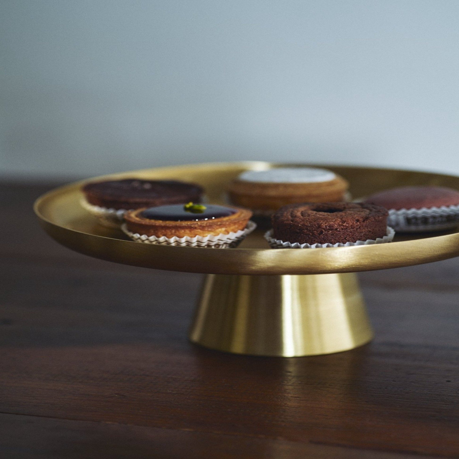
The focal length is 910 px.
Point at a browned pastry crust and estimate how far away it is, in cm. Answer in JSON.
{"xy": [186, 226], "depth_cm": 49.6}
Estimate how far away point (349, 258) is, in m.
0.442
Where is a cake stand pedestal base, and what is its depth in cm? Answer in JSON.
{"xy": [281, 314], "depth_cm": 53.0}
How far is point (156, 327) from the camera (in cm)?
59.0
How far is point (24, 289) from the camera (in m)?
0.669
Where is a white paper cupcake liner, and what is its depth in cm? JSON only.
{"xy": [195, 239], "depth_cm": 49.8}
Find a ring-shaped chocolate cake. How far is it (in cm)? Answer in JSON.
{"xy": [329, 222], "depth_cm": 48.6}
